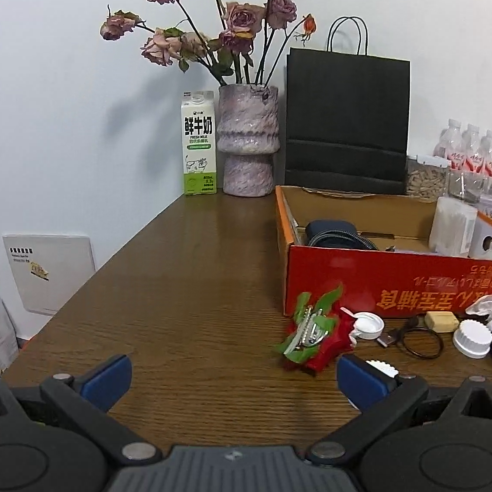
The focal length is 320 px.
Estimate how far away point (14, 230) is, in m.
0.984
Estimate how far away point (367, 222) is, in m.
0.478
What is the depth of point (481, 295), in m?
0.266
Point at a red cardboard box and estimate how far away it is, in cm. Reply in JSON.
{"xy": [410, 285], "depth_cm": 26.8}
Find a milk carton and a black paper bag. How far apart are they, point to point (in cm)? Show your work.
Milk carton: pixel (199, 144), depth ≈ 66.6 cm
Black paper bag: pixel (346, 125), depth ≈ 58.5 cm
Offset in the image plane ≈ 30.6 cm
Depth offset = 66.6 − 58.5 = 8.1 cm
Total distance = √(offset in the image plane² + depth offset²) = √(30.6² + 8.1²) = 31.7 cm
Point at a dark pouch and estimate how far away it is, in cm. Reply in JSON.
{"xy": [328, 231], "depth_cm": 36.7}
